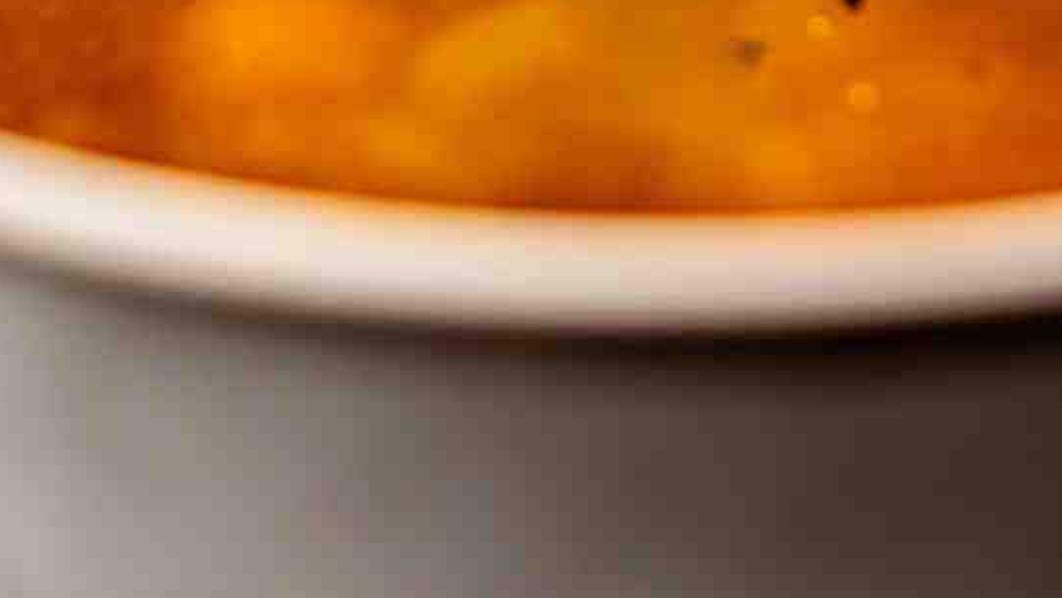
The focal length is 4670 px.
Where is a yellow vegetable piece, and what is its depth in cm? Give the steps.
Pixel: (281, 44)
Endpoints: (173, 55), (396, 34)
Span in pixels = √((396 - 173)² + (55 - 34)²) = 224 px
Real span ≈ 1.0 cm
Depth = focal length × real span / span in pixels = 4670 × 1.0 / 224 = 20.8 cm
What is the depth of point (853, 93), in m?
0.211
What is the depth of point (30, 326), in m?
0.179
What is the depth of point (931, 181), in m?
0.205
